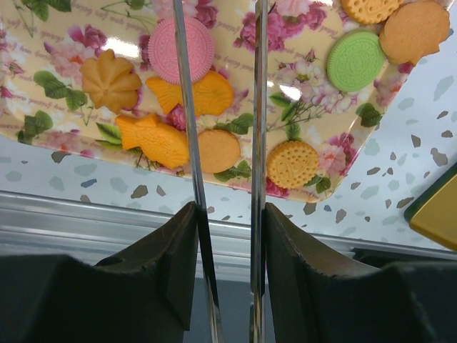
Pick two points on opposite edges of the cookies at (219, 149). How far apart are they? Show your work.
Real span: about 3.8 cm
Opposite edges: (217, 129), (222, 171)
Apparent span = sqrt((222 - 217)^2 + (171 - 129)^2) = 42 px
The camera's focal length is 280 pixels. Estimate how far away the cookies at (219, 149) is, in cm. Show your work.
Distance = focal length * real span / apparent span = 280 * 3.8 / 42 = 25.3 cm
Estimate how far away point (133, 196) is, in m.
0.271
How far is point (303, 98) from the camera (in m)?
0.230
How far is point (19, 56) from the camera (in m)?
0.192
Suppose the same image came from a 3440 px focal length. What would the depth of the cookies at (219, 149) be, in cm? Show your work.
Distance = focal length * real span / apparent span = 3440 * 3.8 / 42 = 311.2 cm
